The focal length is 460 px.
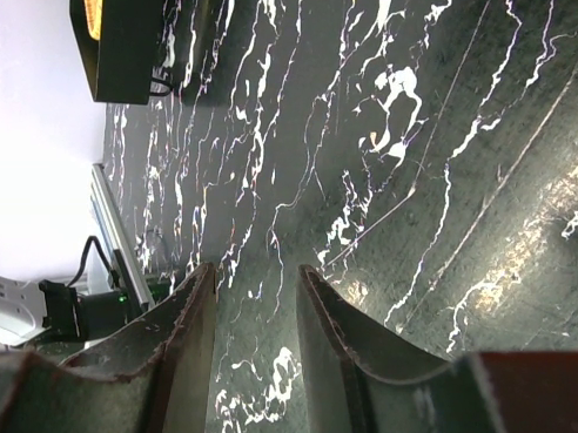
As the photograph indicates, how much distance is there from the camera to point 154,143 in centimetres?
50.6

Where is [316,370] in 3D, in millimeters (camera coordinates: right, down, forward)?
(6, 32, 96)

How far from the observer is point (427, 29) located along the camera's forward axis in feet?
0.63

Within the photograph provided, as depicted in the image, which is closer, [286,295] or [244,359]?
[286,295]

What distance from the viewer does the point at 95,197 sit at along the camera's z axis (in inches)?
31.67

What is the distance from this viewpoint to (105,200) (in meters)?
0.72

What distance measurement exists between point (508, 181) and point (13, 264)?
948mm

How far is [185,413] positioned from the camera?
0.274ft

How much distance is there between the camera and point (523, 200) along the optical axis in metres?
0.17

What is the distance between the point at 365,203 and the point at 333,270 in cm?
4.7

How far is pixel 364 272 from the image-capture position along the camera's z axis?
0.24 meters

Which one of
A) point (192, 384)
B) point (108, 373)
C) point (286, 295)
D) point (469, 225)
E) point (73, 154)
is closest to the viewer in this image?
point (108, 373)

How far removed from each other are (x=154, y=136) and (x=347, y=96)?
32.3 cm

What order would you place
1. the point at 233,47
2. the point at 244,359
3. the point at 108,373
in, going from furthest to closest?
the point at 244,359
the point at 233,47
the point at 108,373

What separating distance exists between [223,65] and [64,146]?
530 mm

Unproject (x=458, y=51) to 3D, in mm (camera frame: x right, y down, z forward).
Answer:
(66, -64, 181)

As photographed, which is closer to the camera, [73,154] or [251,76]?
[251,76]

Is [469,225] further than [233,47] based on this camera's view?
No

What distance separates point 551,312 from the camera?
16.1cm

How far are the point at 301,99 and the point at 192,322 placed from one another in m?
0.20

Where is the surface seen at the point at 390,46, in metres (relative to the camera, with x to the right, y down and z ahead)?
(0.046, -0.077, 0.209)

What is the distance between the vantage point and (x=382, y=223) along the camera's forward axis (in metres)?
0.22

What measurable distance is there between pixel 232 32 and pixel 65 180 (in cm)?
59.9
